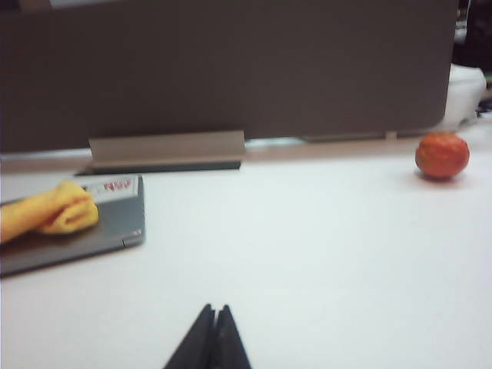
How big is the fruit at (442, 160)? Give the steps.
Actual size ≈ 7.2 cm
Endpoints: (442, 132), (442, 178)
Apparent size = 178 - 132 = 46 px
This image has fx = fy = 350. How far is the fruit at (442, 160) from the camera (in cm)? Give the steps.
Depth = focal length × actual size / apparent size = 350 × 7.2 / 46 = 54.8 cm
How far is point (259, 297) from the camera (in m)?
0.368
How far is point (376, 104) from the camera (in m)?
0.729
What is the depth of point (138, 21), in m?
0.710
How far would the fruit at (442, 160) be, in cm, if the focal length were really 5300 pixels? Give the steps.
Depth = focal length × actual size / apparent size = 5300 × 7.2 / 46 = 829.6 cm
